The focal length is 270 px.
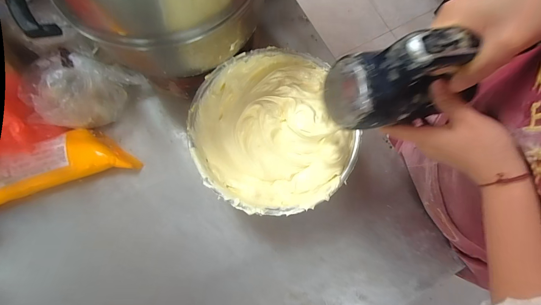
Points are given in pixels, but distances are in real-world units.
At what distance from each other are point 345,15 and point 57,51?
1246 millimetres

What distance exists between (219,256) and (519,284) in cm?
40.2

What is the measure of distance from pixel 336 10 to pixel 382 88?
50.46 inches

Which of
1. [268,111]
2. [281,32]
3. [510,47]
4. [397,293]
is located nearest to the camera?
[510,47]

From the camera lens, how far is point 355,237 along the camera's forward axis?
48.8 cm

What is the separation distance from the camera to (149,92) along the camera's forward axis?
541 mm

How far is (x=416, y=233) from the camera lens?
48.4 centimetres

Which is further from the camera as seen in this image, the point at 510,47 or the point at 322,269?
the point at 322,269

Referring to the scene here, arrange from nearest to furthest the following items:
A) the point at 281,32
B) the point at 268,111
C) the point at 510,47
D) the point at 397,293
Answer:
the point at 510,47 < the point at 268,111 < the point at 397,293 < the point at 281,32

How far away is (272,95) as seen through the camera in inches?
16.76

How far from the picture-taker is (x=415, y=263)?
47.3 cm

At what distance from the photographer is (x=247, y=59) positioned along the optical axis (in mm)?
452

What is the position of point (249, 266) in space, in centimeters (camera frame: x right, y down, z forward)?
(-3.6, 20.0, 47.9)

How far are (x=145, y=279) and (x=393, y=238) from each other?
44.2 centimetres

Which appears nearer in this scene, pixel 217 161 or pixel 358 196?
pixel 217 161

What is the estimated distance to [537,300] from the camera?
21.5 centimetres

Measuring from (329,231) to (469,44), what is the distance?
0.361 metres

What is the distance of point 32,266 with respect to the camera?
19.06 inches

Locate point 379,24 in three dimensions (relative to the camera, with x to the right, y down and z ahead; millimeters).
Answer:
(526, -619, 1318)

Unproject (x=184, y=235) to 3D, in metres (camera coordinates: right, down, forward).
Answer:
(-0.157, 0.151, 0.496)

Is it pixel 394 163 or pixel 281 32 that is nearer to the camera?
pixel 394 163

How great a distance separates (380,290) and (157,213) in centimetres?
41.8

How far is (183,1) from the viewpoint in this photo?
0.308 metres
